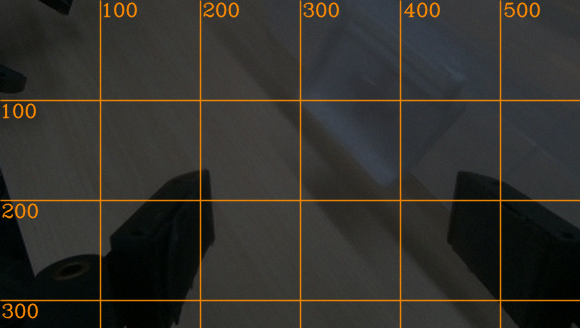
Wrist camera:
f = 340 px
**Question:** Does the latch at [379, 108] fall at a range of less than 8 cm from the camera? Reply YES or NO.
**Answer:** NO

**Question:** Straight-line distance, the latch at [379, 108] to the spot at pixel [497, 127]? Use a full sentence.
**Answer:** A straight line from the latch at [379, 108] to the spot at pixel [497, 127] would be 4.7 cm long.

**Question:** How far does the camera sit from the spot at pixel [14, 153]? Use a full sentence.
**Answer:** In camera coordinates, the spot at pixel [14, 153] has a depth of 24.0 cm.

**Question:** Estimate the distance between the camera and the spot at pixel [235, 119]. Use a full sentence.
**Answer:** The spot at pixel [235, 119] has a depth from the camera of 23.3 cm.

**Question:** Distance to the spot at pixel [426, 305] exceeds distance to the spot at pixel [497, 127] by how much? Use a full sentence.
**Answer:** In this image, the spot at pixel [426, 305] is behind the spot at pixel [497, 127] by roughly 5.4 cm.

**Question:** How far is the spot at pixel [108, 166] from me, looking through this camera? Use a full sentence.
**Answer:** The distance from the camera to the spot at pixel [108, 166] is 22.7 cm.

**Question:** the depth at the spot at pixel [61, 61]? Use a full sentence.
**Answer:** The camera depth at the spot at pixel [61, 61] is 27.4 cm.

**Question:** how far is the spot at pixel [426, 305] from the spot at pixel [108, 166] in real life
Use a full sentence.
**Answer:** The spot at pixel [426, 305] lies at a distance from the spot at pixel [108, 166] of about 21.0 cm.

